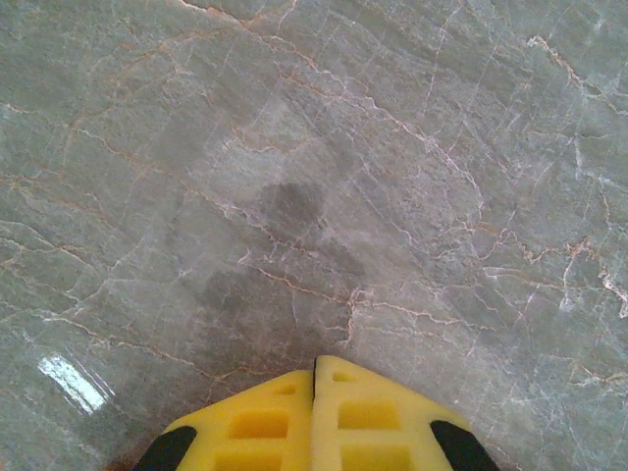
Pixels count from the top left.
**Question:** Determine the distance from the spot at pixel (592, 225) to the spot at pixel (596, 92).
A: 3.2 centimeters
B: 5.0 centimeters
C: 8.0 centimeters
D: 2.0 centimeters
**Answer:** B: 5.0 centimeters

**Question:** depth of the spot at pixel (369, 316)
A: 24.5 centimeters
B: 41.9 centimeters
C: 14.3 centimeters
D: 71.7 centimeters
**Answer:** C: 14.3 centimeters

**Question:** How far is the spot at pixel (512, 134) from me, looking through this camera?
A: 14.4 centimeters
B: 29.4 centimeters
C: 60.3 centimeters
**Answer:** A: 14.4 centimeters

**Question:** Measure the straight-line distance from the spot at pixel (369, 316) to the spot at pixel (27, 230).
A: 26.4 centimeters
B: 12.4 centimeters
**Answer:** B: 12.4 centimeters

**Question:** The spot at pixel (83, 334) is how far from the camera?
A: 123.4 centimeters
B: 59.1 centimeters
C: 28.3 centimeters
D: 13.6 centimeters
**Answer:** D: 13.6 centimeters

